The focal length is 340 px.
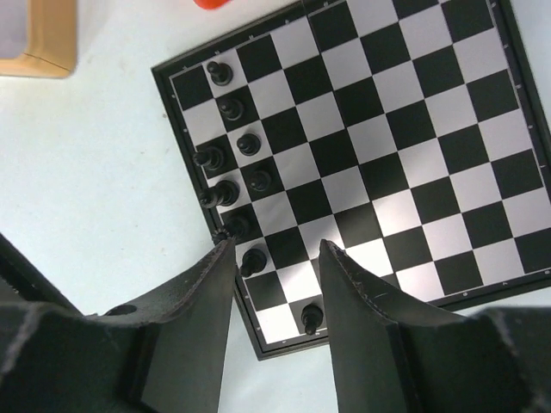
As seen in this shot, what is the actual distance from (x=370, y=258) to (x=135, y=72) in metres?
0.306

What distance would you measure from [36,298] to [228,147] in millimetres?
318

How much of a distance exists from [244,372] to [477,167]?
0.316m

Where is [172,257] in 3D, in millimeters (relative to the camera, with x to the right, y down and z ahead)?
(-118, 54, 371)

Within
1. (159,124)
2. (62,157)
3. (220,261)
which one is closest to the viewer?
(220,261)

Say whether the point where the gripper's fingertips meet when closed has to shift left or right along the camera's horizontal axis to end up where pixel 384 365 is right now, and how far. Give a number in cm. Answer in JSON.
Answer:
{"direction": "right", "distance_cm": 2.0}

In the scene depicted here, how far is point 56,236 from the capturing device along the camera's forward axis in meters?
0.393

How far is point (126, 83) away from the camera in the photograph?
355 mm

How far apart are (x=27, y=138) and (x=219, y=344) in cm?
40.3

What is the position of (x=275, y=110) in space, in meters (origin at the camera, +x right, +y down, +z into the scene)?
(-0.004, -0.091, 0.313)

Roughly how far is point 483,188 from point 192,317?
0.297m

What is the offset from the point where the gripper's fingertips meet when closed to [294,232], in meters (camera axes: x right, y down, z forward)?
(0.015, 0.006, 0.175)

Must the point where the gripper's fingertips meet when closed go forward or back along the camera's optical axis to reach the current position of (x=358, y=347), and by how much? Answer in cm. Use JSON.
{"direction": "back", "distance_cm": 7.0}

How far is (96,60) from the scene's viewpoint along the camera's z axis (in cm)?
35.8

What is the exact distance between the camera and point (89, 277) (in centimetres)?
39.2

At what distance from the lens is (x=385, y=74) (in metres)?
0.295

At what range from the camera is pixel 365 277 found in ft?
0.323

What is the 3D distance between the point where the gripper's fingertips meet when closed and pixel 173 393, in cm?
8.5

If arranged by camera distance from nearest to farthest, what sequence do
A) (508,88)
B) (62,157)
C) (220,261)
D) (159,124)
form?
(220,261)
(508,88)
(159,124)
(62,157)

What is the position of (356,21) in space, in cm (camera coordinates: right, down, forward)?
(6.8, -16.4, 29.3)

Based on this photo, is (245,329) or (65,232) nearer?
(245,329)

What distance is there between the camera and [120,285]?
386 millimetres

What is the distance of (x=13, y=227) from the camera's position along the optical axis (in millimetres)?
401

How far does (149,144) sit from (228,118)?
10.4cm

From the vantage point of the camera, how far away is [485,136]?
11.34 inches

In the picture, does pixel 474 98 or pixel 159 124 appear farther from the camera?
pixel 159 124

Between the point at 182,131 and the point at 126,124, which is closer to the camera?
the point at 182,131
